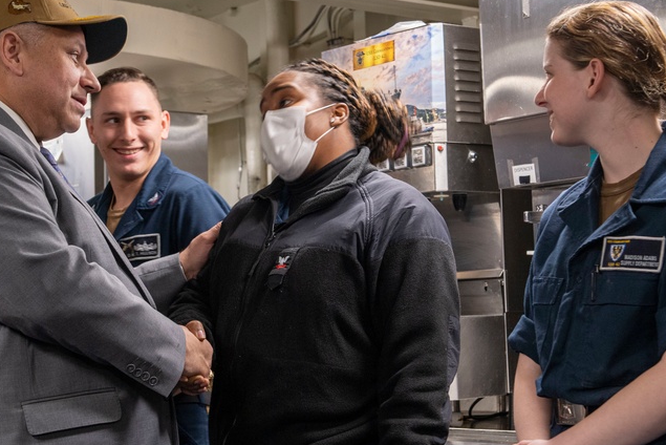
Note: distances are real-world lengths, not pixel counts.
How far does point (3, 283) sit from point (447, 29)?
238cm

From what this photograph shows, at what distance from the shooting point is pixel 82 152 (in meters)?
4.65

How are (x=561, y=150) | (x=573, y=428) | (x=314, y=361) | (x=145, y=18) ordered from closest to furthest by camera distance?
1. (x=573, y=428)
2. (x=314, y=361)
3. (x=561, y=150)
4. (x=145, y=18)

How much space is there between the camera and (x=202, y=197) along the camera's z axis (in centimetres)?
295

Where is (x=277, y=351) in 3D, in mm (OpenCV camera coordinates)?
(-109, 251, 2052)

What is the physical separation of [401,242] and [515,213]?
169 centimetres

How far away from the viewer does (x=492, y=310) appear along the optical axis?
3853 mm

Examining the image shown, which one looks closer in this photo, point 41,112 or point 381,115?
point 41,112

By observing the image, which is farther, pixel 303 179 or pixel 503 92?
pixel 503 92

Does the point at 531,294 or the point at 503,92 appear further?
the point at 503,92

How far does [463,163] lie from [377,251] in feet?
5.76

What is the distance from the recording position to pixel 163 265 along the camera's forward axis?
2.42 m

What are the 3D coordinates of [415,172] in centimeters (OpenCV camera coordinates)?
(29, -17, 374)

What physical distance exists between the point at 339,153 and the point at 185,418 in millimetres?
865

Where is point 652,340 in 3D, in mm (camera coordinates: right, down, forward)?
(494, 183, 1663)

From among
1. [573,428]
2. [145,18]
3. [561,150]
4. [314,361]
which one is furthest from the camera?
[145,18]

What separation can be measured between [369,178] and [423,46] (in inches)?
61.2

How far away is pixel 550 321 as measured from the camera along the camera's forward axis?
182cm

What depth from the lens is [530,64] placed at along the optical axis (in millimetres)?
3438

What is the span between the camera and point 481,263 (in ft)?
12.9

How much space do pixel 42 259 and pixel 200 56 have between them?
4.59 m

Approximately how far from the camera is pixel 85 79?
81.2 inches

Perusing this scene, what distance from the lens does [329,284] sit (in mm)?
2053
